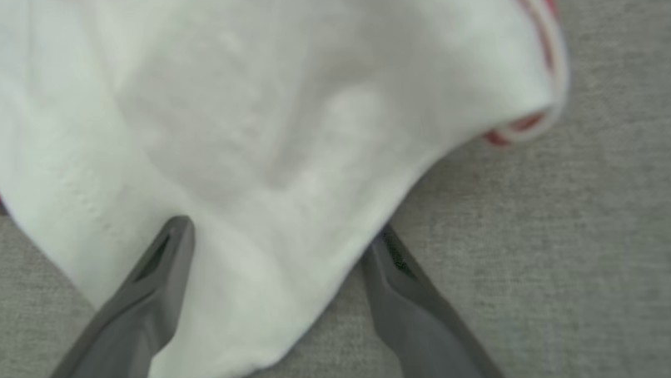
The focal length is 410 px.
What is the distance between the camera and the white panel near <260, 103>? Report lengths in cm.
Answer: The distance between the lens and the white panel near <260, 103> is 8.8 centimeters.
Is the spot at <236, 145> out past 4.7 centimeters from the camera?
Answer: yes
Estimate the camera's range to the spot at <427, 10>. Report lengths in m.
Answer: Measured from the camera, the spot at <427, 10> is 0.071 meters away.
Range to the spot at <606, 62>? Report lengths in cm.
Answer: From the viewpoint of this photo, the spot at <606, 62> is 11.9 centimeters away.
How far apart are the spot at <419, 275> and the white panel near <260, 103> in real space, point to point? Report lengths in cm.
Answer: Straight-line distance, the spot at <419, 275> to the white panel near <260, 103>: 4.9 centimeters.
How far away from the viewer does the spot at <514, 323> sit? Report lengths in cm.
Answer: Measured from the camera, the spot at <514, 323> is 9.4 centimeters away.
